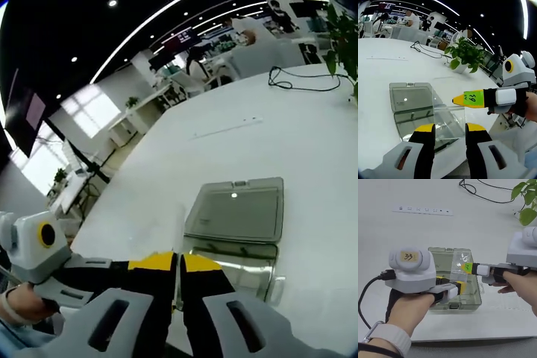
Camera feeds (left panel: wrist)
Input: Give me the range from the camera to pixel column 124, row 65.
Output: Roughly 457.1 centimeters.
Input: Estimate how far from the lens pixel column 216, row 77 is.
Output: Looks like 174.2 centimeters.
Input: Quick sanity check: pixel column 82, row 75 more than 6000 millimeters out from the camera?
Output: No
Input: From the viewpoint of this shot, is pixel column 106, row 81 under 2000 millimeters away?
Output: No
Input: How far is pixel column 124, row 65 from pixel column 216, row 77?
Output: 479.5 centimeters
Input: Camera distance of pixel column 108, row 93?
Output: I'd say 450.2 centimeters.
